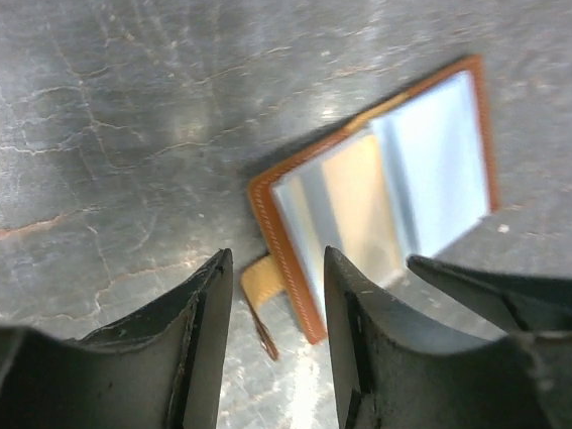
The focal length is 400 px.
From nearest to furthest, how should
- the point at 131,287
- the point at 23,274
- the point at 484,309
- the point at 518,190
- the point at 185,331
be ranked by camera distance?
the point at 185,331 < the point at 23,274 < the point at 131,287 < the point at 484,309 < the point at 518,190

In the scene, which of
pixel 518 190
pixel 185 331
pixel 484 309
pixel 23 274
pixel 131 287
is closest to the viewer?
pixel 185 331

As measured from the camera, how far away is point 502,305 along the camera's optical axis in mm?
167

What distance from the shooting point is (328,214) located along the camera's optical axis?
0.193 m

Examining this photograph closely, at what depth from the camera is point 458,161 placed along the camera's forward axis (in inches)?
9.07

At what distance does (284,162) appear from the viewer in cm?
18.1

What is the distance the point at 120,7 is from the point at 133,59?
17 millimetres

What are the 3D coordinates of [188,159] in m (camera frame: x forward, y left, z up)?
(0.161, 0.040, 0.022)

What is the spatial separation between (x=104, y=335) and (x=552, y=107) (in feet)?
1.045

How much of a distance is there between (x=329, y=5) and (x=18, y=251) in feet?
0.525

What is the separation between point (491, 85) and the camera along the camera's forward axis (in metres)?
0.240

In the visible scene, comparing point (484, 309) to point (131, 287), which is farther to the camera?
point (484, 309)

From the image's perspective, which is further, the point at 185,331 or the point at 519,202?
the point at 519,202

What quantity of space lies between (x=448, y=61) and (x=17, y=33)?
0.201 meters

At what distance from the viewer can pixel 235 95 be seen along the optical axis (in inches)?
6.43

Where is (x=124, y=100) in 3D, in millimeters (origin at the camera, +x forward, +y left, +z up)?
(143, 59, 42)

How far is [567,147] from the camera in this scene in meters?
0.302

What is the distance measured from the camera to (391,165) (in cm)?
20.5

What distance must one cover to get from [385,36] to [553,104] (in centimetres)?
16.4

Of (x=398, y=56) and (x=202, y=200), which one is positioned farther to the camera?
(x=398, y=56)

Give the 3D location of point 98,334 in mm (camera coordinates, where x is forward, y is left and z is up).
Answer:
(73, 35, -22)

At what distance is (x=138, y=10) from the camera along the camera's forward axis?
5.41 inches

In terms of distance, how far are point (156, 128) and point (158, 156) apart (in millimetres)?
11
